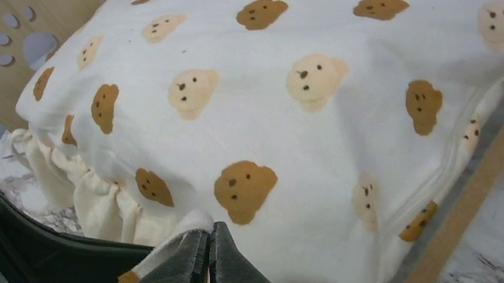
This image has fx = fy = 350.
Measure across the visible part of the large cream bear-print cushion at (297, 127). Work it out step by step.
Real size ≈ 43.7 cm
Edge pixels: (28, 127), (486, 127)
Apparent size = 486 − 28 = 458 px
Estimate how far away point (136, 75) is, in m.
0.269
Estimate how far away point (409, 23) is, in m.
0.234
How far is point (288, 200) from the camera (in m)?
0.208
